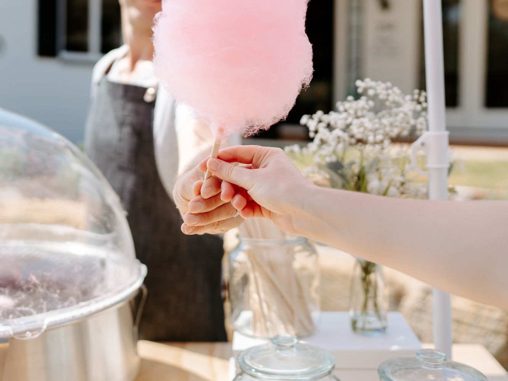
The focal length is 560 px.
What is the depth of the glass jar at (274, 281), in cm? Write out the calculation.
Edges: (268, 239), (268, 338)
Real size ~ 25.6 cm
Size in pixels = 338 - 239 = 99 px
Distance from the camera = focal length * real size / size in pixels = 560 * 25.6 / 99 = 144.8 cm
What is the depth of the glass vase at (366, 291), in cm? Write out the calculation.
Edges: (368, 260), (368, 335)
Real size ~ 20.1 cm
Size in pixels = 335 - 260 = 75 px
Distance from the camera = focal length * real size / size in pixels = 560 * 20.1 / 75 = 150.1 cm
